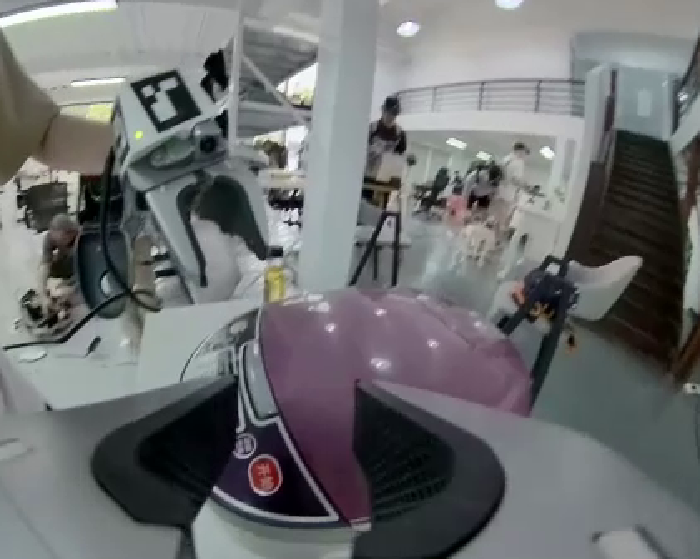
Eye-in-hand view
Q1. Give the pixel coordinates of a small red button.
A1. [265, 471]

